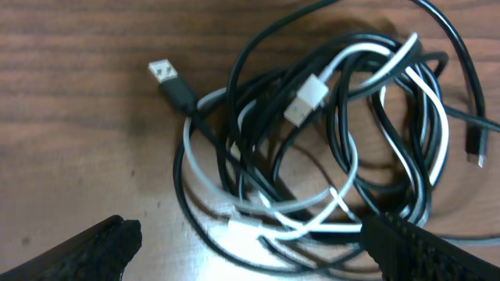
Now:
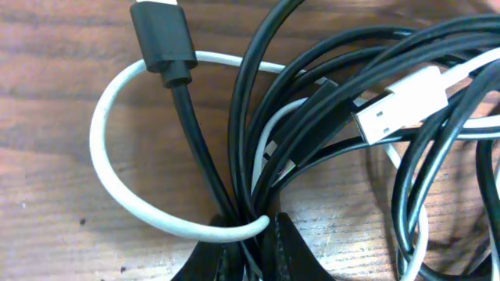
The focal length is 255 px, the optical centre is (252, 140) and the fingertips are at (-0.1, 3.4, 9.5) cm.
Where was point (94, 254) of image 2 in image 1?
[140, 194]
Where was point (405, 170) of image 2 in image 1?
[329, 125]
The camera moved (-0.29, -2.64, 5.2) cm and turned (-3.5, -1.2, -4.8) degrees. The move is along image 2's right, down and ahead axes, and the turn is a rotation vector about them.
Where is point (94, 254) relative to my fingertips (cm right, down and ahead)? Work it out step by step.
Match in image 1: (140, 194)
Lens distortion: small
Without the rotation = (140, 194) rotated by (3.5, 1.2, 4.8) degrees = (144, 168)
Parallax in y = 168 - 254 = -86 px
Pixels from centre = 168 - 140 = 28 px
Depth = (focal length * move down - pixels from centre * move ahead) / parallax = (255 * (-2.64) - 28 * 5.2) / (-86) = (-673.2 - 145.6) / (-86) = -818.8 / (-86) = 9.5 cm
Right of the camera = (x - centre x) * depth / focal length = (94 - 252) * 9.5 / 255 = -5.9 cm
Down from the camera = (y - centre y) * depth / focal length = (254 - 140) * 9.5 / 255 = 4.2 cm
Offset = (right, down, depth) - fingertips = (-5.9, 4.2, 9.5) - (-0.1, 3.4, 9.5) = (-5.8, 0.8, 0.0) cm
Is that point where the fingertips would close? no
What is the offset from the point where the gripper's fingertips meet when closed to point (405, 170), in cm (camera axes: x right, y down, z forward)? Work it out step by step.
Match in image 1: (329, 125)
Lens distortion: small
Without the rotation = (329, 125) rotated by (3.5, 1.2, 4.8) degrees = (337, 116)
Parallax in x = 337 - 405 = -68 px
Pixels from centre = 337 - 252 = 85 px
Depth = (focal length * move right - pixels from centre * move ahead) / parallax = (255 * (-0.29) - 85 * 5.2) / (-68) = (-73.95 - 442) / (-68) = -515.95 / (-68) = 7.6 cm
Right of the camera = (x - centre x) * depth / focal length = (405 - 252) * 7.6 / 255 = 4.6 cm
Down from the camera = (y - centre y) * depth / focal length = (170 - 140) * 7.6 / 255 = 0.9 cm
Offset = (right, down, depth) - fingertips = (4.6, 0.9, 7.6) - (-0.1, 3.4, 9.5) = (4.7, -2.5, -1.9) cm
Is that point where the fingertips would close? no
